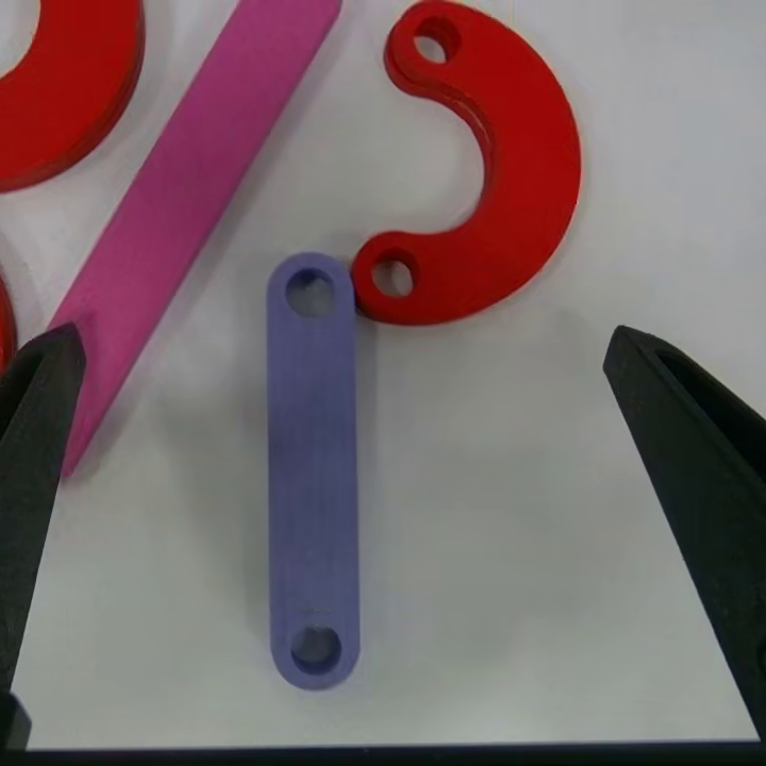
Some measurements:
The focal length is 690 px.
**Question:** I'm about to grab the purple strip seen at (311, 338). How wide is it?
**Answer:** 17 millimeters

**Question:** Along the viewing direction, how far away is the pink strip seen at (183, 187)?
**Answer:** 137 millimeters

**Question:** Length of the straight line joining the pink strip seen at (183, 187) and the red C-shaped curve seen at (471, 262)?
**Answer:** 61 millimeters

**Question:** Estimate how far from the lens the purple strip seen at (311, 338) is.
**Answer:** 137 millimeters

